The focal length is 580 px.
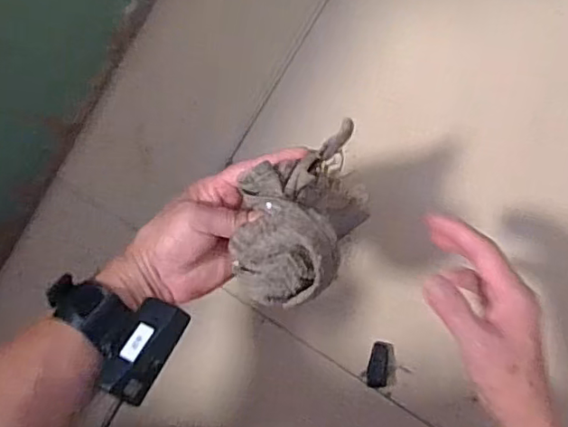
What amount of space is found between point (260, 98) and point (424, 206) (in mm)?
198

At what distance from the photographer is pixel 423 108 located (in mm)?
573

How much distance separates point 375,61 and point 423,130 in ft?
0.279

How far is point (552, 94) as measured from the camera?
0.556 metres

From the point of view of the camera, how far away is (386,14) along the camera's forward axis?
0.579 metres

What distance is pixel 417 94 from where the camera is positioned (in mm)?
575

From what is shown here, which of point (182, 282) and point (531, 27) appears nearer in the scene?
point (182, 282)

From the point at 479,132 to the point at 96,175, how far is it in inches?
15.39

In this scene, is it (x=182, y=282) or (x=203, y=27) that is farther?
(x=203, y=27)

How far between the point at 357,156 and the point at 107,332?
0.968ft

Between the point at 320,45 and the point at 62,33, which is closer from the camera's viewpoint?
the point at 62,33

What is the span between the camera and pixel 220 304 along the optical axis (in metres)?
0.600

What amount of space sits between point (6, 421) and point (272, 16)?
0.424 metres

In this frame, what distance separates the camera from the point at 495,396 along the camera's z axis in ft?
1.237

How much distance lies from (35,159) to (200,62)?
187 millimetres

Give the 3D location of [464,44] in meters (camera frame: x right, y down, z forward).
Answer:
(0.179, -0.167, 0.572)

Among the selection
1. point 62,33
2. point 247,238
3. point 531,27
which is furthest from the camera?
point 531,27

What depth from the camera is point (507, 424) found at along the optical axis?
0.375 m

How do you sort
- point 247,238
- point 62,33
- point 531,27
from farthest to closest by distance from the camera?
point 531,27 > point 62,33 > point 247,238

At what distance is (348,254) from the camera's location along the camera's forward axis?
1.903 feet

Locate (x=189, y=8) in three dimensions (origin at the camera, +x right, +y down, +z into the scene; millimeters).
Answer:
(-95, -204, 585)

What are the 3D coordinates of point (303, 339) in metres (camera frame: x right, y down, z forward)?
(0.021, 0.129, 0.599)

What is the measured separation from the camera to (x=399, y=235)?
0.578 metres
